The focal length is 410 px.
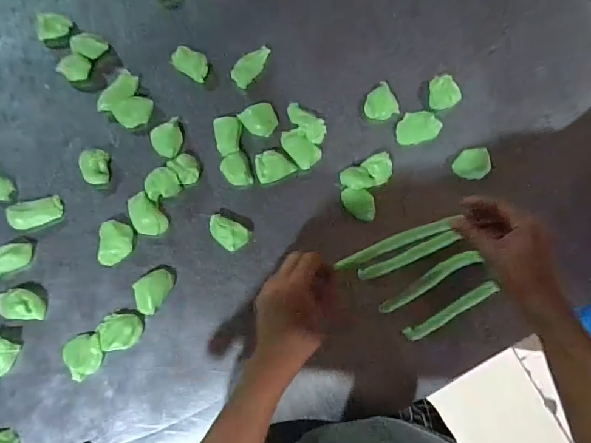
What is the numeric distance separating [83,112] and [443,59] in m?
0.52

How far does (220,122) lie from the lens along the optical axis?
568 millimetres

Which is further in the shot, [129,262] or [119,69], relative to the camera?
[119,69]

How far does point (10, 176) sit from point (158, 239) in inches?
8.51

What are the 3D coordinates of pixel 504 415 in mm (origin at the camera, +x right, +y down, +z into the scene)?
(288, 268, 566)

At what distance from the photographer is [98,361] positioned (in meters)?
0.49

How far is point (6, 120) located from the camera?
0.57 meters

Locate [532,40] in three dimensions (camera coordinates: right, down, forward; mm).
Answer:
(358, -274, 622)

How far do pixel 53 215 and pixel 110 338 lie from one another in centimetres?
17.7

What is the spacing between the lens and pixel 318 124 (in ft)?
1.87

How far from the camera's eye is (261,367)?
0.40m

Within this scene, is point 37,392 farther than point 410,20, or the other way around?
point 410,20

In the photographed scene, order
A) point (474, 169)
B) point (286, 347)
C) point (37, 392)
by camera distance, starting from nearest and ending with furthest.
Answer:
1. point (286, 347)
2. point (37, 392)
3. point (474, 169)

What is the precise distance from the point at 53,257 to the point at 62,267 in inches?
0.71

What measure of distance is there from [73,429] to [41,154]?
35.4 centimetres

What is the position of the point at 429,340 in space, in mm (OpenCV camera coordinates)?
(165, 147, 509)

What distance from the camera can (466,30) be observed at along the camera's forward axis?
2.033ft

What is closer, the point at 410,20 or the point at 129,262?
the point at 129,262

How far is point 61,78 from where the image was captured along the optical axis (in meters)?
0.58

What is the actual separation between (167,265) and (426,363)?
345 millimetres

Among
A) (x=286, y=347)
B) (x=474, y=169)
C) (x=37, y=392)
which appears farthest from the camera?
(x=474, y=169)

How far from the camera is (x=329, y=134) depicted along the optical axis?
1.889ft

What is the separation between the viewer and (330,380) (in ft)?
1.66
